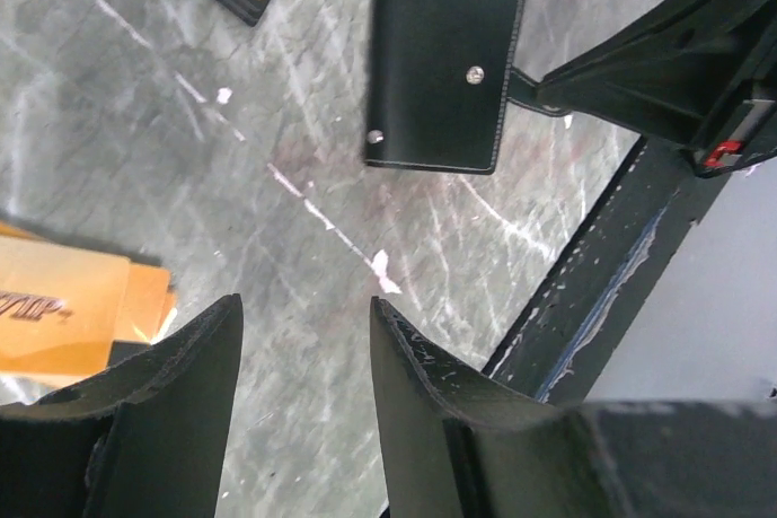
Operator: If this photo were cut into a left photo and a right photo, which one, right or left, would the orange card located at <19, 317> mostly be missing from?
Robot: right
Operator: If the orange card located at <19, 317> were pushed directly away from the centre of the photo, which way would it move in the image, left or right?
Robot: left
